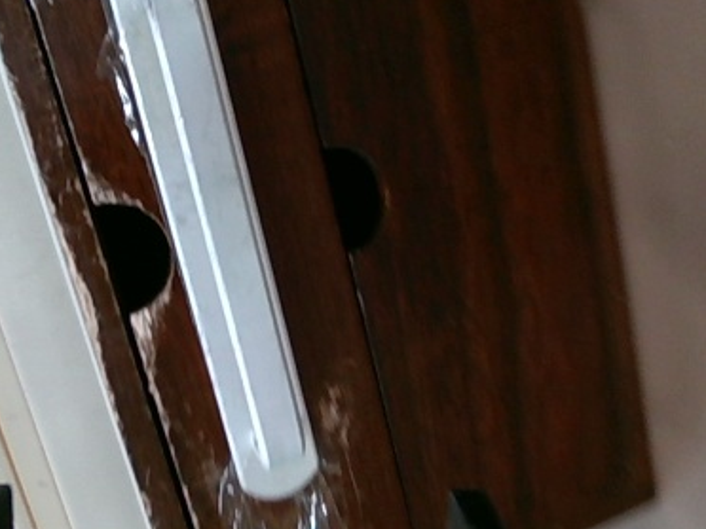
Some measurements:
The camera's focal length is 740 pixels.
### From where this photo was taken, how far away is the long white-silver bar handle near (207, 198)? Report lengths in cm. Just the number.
23.5

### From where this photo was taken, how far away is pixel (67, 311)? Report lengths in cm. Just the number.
25.3

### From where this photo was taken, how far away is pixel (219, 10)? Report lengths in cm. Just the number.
23.8

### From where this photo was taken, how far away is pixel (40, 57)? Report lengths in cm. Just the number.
22.3

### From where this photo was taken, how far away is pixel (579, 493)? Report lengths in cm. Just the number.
33.1

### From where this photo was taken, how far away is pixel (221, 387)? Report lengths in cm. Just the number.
25.6

